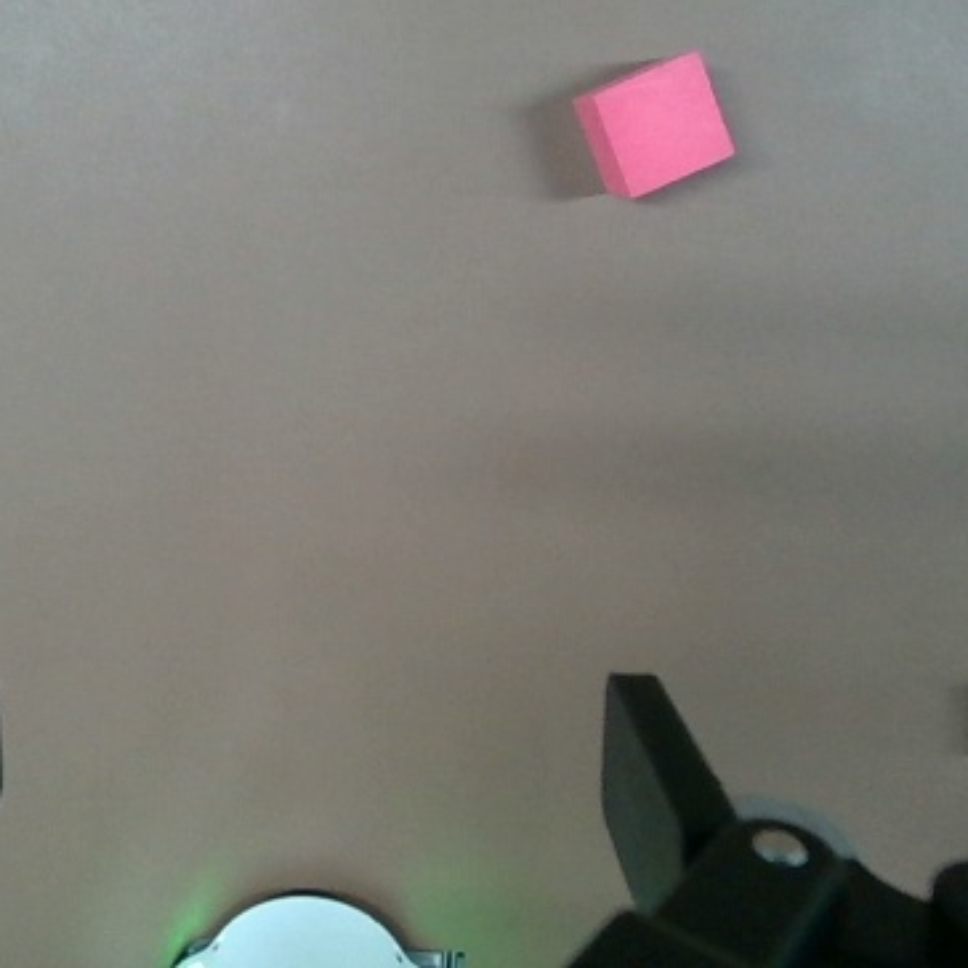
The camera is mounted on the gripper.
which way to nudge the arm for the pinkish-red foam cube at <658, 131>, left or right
right
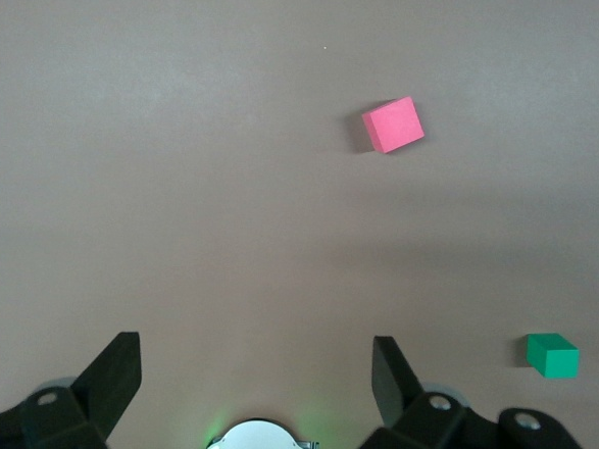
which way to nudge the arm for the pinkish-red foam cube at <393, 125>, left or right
right
